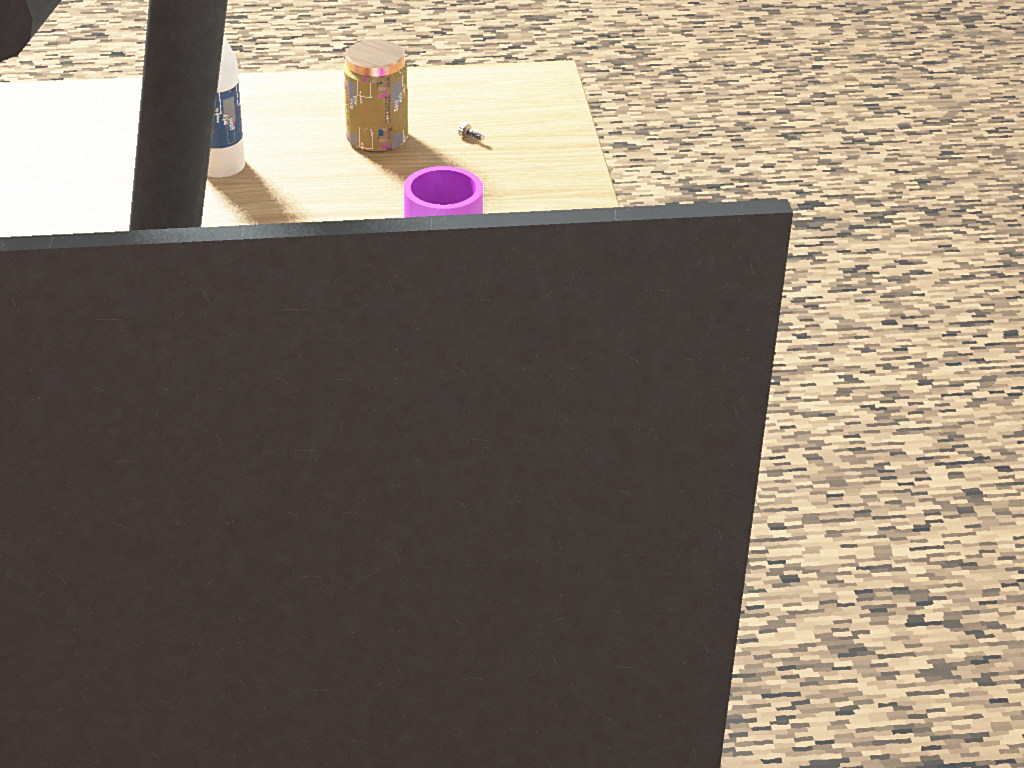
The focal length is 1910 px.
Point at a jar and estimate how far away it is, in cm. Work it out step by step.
Location: (376, 95)
Edges: (375, 39), (375, 152)
Apparent span = 152 − 39 = 113 px
Physical span ≈ 13.6 cm
Depth = focal length × physical span ÷ apparent span = 1910 × 13.6 ÷ 113 = 229.9 cm
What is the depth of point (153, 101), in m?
1.73
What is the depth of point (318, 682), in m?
1.78
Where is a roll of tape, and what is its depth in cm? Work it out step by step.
Location: (442, 192)
Edges: (404, 192), (482, 188)
Apparent span = √((482 − 404)² + (192 − 188)²) = 78 px
Physical span ≈ 9.2 cm
Depth = focal length × physical span ÷ apparent span = 1910 × 9.2 ÷ 78 = 225.3 cm
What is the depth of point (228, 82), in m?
2.23
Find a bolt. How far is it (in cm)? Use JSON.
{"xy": [468, 131], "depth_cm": 237.5}
